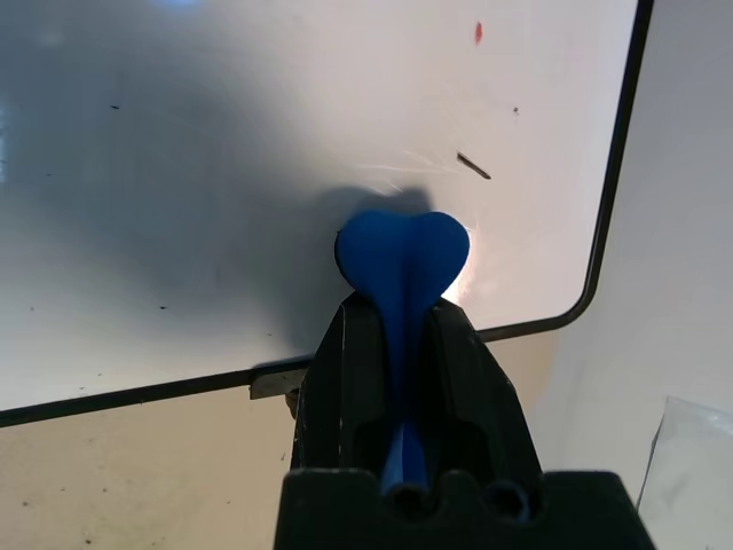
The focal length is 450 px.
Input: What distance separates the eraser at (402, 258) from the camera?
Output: Roughly 11.7 cm
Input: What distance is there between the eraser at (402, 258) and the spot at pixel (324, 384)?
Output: Roughly 4.3 cm
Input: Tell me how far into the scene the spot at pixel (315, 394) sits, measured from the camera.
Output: Roughly 8.6 cm
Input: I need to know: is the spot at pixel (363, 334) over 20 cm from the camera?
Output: No
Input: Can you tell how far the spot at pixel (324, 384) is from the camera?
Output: Roughly 8.8 cm
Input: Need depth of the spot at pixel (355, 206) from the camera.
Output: Roughly 13.1 cm
